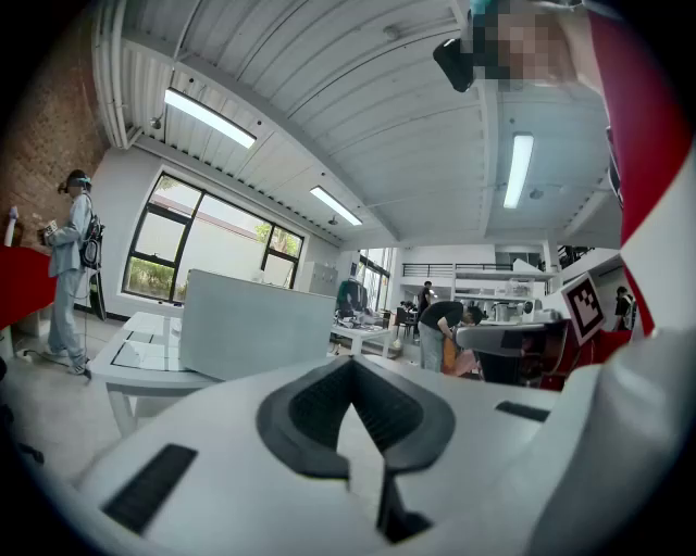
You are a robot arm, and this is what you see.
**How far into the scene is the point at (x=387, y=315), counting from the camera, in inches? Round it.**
Around 81 inches

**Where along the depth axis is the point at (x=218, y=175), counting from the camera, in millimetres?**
Around 2199 millimetres

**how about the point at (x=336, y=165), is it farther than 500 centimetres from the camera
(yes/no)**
No

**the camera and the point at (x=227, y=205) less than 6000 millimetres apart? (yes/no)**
Yes

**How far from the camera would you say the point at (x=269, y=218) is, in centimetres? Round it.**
Around 339 centimetres

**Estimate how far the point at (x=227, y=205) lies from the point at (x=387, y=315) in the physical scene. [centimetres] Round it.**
Around 357 centimetres

